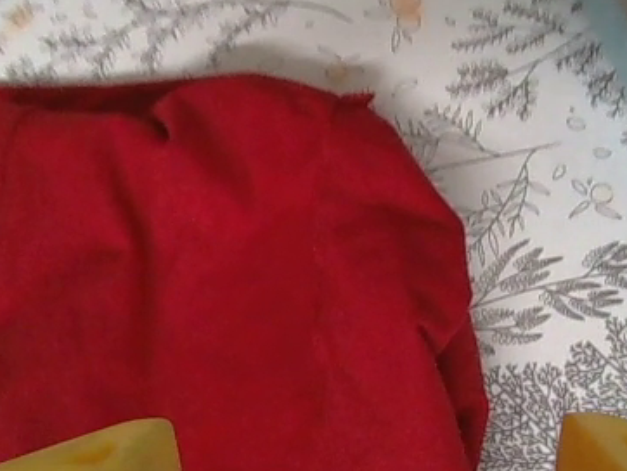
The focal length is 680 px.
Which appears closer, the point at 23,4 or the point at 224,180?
the point at 224,180

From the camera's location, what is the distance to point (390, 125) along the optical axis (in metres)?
0.254

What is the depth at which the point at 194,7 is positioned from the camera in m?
0.295

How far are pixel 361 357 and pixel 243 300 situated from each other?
52 millimetres

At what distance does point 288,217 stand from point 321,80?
0.203ft

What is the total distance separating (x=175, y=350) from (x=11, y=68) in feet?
0.499

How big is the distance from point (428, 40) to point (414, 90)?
2.3cm

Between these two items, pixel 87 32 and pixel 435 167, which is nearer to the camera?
pixel 435 167

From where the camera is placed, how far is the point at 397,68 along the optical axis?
0.272 metres

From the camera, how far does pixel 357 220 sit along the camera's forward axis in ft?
0.802

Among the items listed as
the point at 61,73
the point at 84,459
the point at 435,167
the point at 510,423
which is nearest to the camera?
the point at 84,459

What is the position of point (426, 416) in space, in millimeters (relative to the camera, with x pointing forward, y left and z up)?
(224, -37, -59)

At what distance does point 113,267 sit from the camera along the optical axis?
27.4 centimetres

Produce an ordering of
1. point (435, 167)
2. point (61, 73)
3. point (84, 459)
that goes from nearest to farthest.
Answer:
1. point (84, 459)
2. point (435, 167)
3. point (61, 73)

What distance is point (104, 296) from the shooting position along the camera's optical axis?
27.4 centimetres

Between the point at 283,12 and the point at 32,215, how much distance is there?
0.438ft

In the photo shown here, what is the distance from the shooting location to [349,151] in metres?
0.246

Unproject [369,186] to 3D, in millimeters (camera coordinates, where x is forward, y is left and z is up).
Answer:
(245, -21, 18)

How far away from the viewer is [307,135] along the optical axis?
25.3cm

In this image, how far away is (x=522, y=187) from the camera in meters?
0.254

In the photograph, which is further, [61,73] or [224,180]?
[61,73]

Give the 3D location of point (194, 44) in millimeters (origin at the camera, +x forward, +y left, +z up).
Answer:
(292, 51, 83)

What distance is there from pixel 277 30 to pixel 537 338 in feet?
0.537
